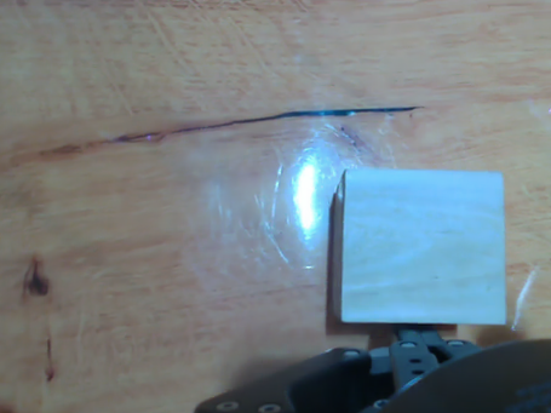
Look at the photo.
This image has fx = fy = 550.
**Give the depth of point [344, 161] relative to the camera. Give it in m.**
Point [344, 161] lies at roughly 0.264 m from the camera.

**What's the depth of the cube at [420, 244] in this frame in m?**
In camera coordinates, the cube at [420, 244] has a depth of 0.186 m.

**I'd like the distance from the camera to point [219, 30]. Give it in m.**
Looking through the camera, point [219, 30] is about 0.275 m away.

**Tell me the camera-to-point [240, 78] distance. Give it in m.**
From the lens, point [240, 78] is about 0.272 m away.

